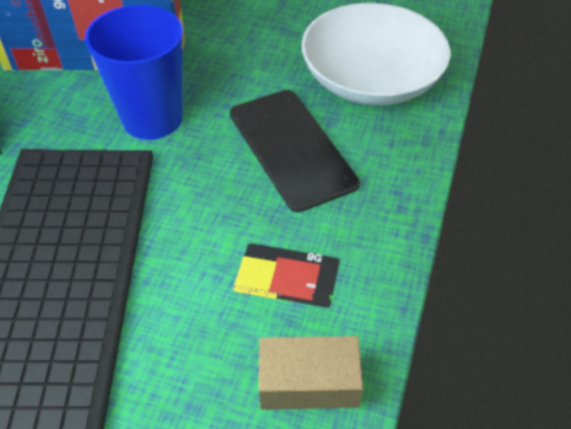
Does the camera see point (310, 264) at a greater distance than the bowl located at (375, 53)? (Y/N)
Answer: N
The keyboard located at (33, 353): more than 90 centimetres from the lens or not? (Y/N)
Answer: N
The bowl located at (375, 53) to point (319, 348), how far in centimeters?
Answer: 40.9 centimetres
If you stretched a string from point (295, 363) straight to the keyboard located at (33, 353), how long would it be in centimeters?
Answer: 20.6 centimetres
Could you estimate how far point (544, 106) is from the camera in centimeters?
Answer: 198.5 centimetres
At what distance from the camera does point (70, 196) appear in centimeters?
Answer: 64.1 centimetres
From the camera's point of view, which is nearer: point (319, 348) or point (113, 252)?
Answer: Point (319, 348)
